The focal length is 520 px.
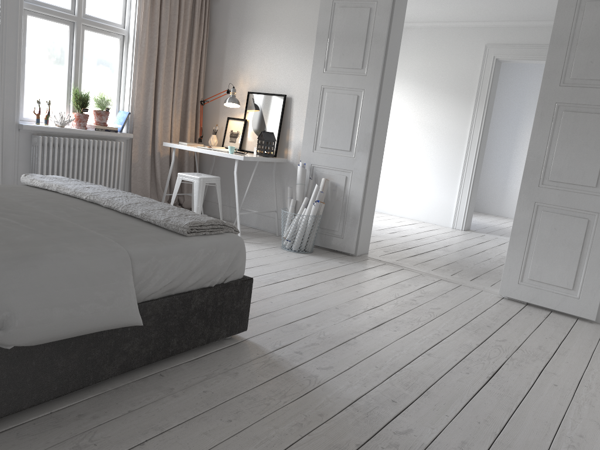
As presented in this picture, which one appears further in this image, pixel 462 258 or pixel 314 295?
pixel 462 258

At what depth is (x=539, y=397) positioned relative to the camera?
239 cm

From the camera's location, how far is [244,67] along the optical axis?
5.43m

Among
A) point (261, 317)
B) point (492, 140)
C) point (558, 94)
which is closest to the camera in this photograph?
point (261, 317)

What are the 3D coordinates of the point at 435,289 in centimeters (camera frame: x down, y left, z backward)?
(51, -105, -401)

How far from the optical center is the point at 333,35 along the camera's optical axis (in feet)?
15.2

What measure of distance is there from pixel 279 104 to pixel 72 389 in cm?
377

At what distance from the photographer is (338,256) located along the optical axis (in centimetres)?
467

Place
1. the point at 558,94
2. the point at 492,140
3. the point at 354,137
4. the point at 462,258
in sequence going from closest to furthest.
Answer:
1. the point at 558,94
2. the point at 354,137
3. the point at 462,258
4. the point at 492,140

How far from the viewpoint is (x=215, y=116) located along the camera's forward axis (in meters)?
5.71

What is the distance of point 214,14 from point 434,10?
2888 millimetres

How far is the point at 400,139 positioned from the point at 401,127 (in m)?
0.18

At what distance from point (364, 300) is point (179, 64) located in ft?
11.1

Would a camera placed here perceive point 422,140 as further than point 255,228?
Yes

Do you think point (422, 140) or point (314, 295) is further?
point (422, 140)

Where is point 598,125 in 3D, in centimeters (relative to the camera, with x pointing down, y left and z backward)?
(-67, -204, -354)

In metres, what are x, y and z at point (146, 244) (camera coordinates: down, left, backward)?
(0.09, 0.62, -2.10)

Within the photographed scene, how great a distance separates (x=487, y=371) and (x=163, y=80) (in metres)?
4.11

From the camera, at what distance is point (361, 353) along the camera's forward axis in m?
2.63

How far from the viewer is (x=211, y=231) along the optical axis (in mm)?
2428

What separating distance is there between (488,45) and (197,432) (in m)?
6.60

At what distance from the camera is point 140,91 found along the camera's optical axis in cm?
511

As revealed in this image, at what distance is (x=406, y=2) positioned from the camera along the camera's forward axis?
457 cm
